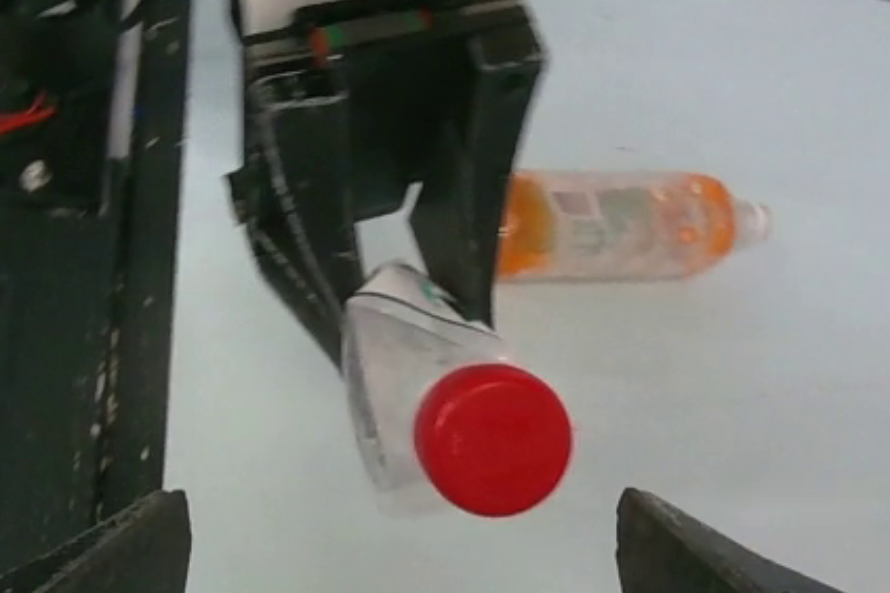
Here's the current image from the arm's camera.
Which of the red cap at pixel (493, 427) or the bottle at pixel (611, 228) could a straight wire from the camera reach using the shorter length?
The red cap
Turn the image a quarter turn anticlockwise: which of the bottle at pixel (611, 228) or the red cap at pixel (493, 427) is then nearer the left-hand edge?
The bottle
